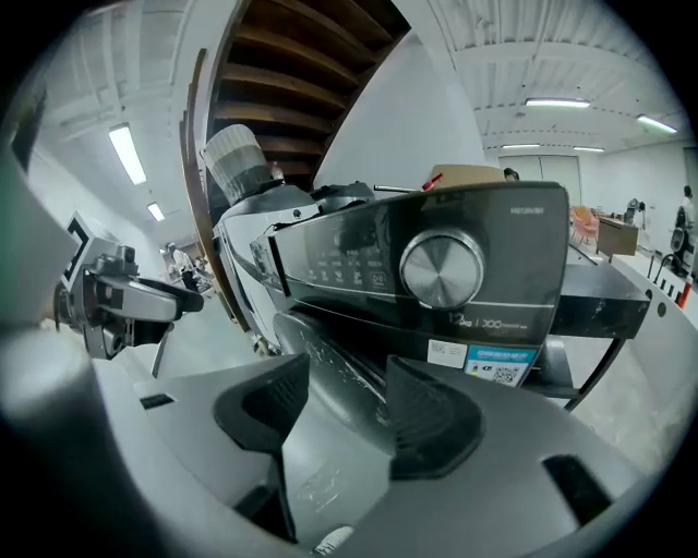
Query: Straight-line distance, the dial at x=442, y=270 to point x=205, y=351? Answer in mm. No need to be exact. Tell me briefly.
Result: Somewhere around 2329 millimetres.
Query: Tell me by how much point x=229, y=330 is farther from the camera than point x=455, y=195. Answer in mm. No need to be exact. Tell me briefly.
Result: Something like 1639 millimetres.
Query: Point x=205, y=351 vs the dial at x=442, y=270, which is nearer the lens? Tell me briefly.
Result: The dial at x=442, y=270 is closest.
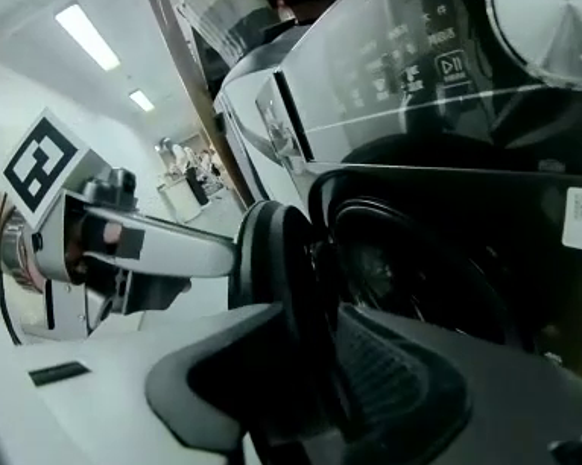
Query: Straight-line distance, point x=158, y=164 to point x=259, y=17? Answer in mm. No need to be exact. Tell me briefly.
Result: Somewhere around 4638 millimetres.
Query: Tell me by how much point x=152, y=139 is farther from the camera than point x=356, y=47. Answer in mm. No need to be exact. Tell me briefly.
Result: Something like 4266 millimetres.
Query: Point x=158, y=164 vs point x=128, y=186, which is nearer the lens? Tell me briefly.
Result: Point x=128, y=186 is closest.
